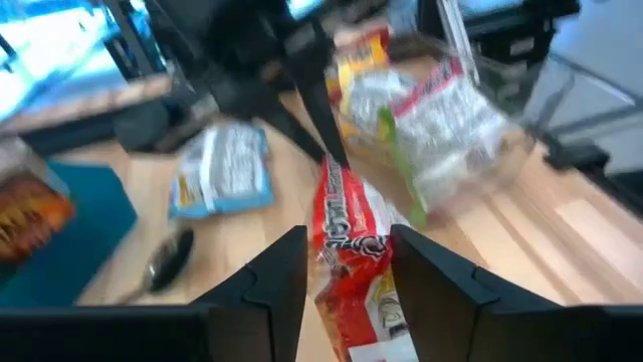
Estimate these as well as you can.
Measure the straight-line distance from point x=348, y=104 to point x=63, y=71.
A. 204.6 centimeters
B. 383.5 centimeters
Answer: B.
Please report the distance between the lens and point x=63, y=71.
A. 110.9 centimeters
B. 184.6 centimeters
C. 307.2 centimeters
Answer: C.
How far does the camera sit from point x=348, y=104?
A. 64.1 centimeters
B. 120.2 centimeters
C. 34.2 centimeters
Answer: C.
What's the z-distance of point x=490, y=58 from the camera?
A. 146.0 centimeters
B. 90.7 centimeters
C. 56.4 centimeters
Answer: C.
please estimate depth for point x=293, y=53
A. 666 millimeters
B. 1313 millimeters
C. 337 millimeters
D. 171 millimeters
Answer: D.
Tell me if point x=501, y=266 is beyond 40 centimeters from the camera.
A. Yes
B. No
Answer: B.
